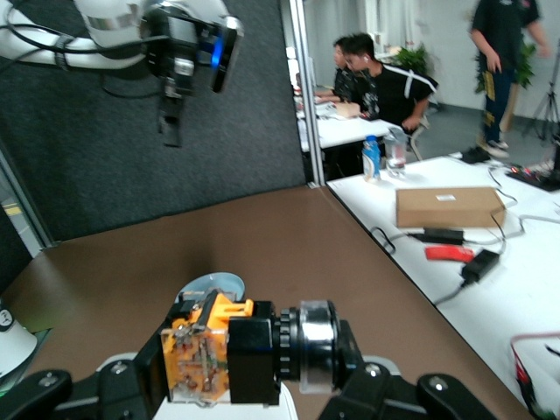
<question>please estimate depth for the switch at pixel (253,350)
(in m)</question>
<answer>0.122 meters</answer>
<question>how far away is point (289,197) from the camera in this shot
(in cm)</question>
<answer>144.2 centimeters</answer>
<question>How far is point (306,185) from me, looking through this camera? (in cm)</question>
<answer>153.8 centimeters</answer>
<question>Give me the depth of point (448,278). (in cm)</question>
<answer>83.3 centimeters</answer>
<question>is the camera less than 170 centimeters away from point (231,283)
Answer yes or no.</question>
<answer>yes</answer>
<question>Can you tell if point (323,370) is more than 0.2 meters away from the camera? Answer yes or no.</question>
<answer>no</answer>
